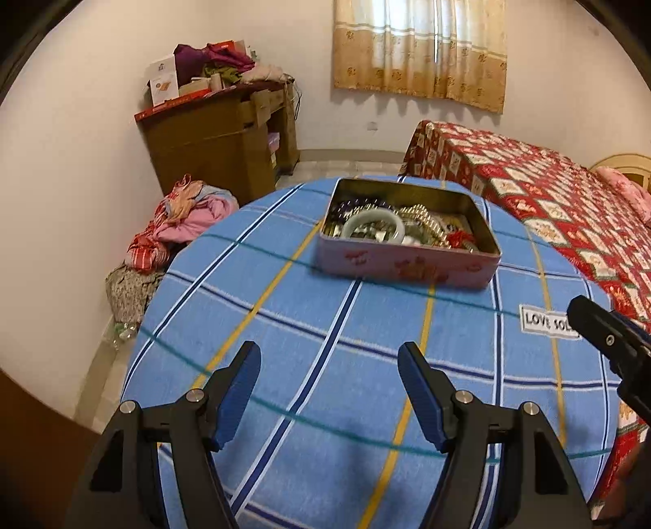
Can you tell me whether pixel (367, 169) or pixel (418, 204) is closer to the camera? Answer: Closer: pixel (418, 204)
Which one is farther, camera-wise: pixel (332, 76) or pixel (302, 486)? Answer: Pixel (332, 76) sits farther back.
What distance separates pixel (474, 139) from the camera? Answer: Close to 0.809 m.
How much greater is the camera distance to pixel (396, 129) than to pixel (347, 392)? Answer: That's about 1.686 m.
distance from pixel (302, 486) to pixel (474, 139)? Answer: approx 1.194 m
